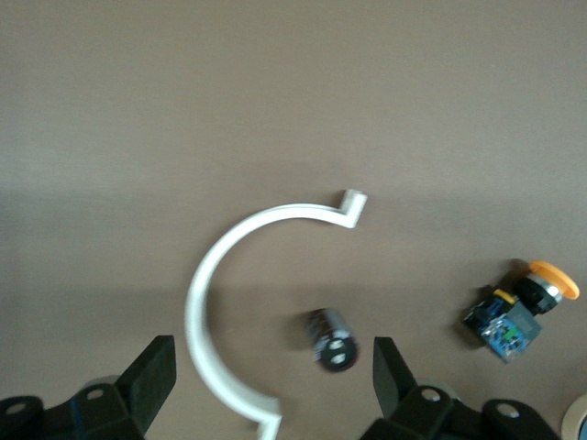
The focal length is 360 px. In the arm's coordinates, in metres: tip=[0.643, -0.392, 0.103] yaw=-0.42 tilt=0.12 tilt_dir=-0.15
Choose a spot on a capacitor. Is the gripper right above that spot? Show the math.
Capacitor: at (333, 339)
Where the gripper would land: (267, 298)
Error right in the image ≈ 0.040 m
Error up in the image ≈ -0.017 m
Image right, in the arm's axes = (cos(yaw), sin(yaw)) = (cos(-0.42), sin(-0.42)) = (0.913, -0.408)
Image up, in the arm's axes = (-sin(yaw), cos(yaw)) = (0.408, 0.913)
Move = error right · image right + error up · image up = 0.040 · (0.913, -0.408) + (-0.017) · (0.408, 0.913) = (0.030, -0.032) m
New position = tip + move = (0.643, -0.392) + (0.030, -0.032) = (0.673, -0.424) m
Length of the move = √(0.030² + (-0.032)²) = 0.044 m
Lined up (within 0.02 m)? 0.044 ≥ 0.02, so no
